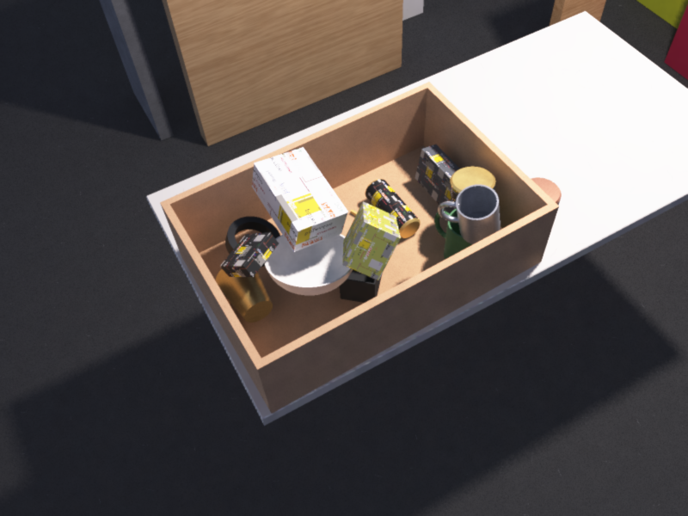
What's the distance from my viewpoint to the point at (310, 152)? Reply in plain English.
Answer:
Its depth is about 138 centimetres.
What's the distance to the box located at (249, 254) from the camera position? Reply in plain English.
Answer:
It's about 121 centimetres away.
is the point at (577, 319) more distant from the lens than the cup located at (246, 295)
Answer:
Yes.
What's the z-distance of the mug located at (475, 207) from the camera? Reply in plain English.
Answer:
The depth is 128 centimetres.
